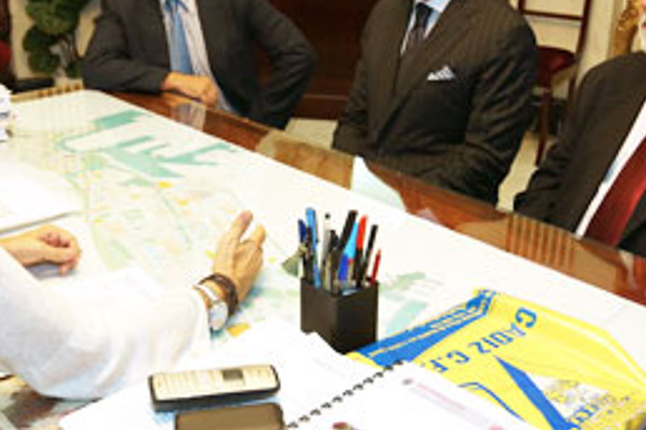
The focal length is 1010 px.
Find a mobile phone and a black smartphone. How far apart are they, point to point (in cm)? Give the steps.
Mobile phone: at (211, 386), depth ≈ 91.1 cm
Black smartphone: at (226, 426), depth ≈ 86.4 cm
Gap across the image ≈ 3.3 cm
Depth gap = 91.1 - 86.4 = 4.7 cm
Distance = √(gap across the image² + depth gap²) = √(3.3² + 4.7²) = 5.7 cm
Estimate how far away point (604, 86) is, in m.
1.73
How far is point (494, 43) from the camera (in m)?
2.00
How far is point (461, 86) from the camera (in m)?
2.04
